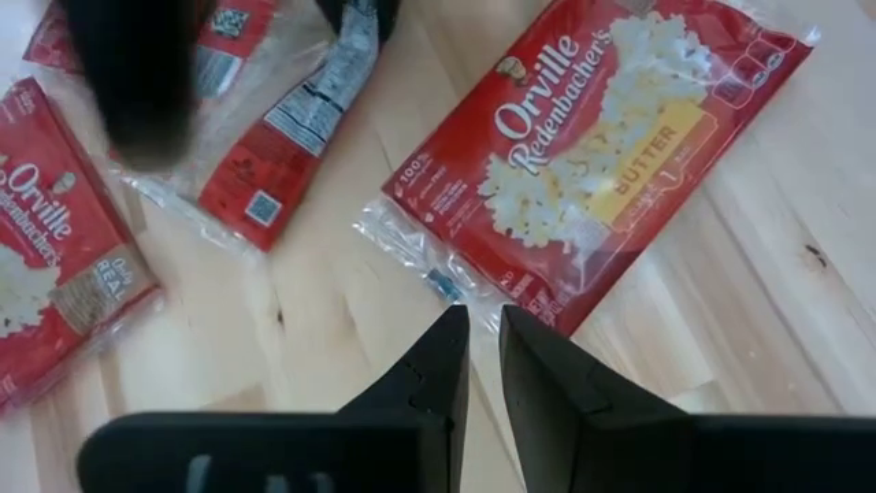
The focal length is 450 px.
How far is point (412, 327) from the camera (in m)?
0.200
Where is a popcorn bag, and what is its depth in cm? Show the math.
Pixel: (527, 203)
Edge pixels: (503, 58), (678, 206)
Size in pixels = √((678 - 503)² + (206 - 58)²) = 229 px
Physical size ≈ 10.0 cm
Distance from the camera = focal length · physical size / size in pixels = 450 · 10.0 / 229 = 19.7 cm
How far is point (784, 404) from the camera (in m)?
0.168
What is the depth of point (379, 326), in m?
0.203
